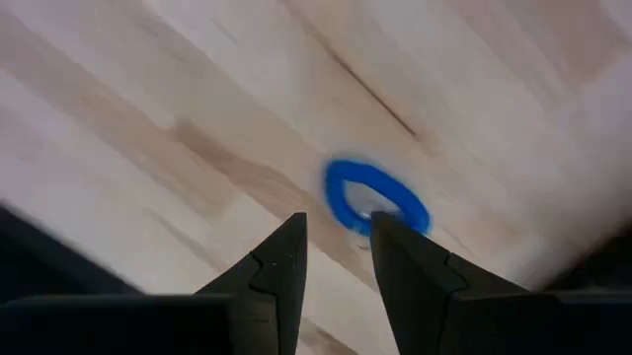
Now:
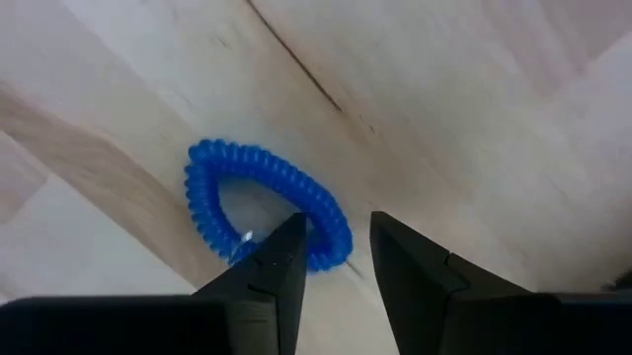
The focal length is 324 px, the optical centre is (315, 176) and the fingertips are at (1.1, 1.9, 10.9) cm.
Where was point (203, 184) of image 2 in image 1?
[337, 190]
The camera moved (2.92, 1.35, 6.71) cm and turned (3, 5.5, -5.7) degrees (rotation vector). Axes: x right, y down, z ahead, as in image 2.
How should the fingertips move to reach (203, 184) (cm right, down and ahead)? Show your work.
Match in image 1: (337, 190)
Lens distortion: small
With the camera's turn undone = (337, 190) rotated by (-3, -5.5, 5.7) degrees = (304, 208)
Parallax in x = 304 - 203 = 101 px
Pixels from centre = 304 - 315 = -11 px
Depth = (focal length * move right - pixels from centre * move ahead) / parallax = (324 * 2.92 - (-11) * 6.71) / 101 = (946.08 - (-73.81)) / 101 = 1019.89 / 101 = 10.1 cm
Right of the camera = (x - centre x) * depth / focal length = (203 - 315) * 10.1 / 324 = -3.5 cm
Down from the camera = (y - centre y) * depth / focal length = (184 - 176) * 10.1 / 324 = 0.2 cm
Offset = (right, down, depth) - fingertips = (-3.5, 0.2, 10.1) - (1.1, 1.9, 10.9) = (-4.6, -1.7, -0.8) cm
Between the fingers? maybe
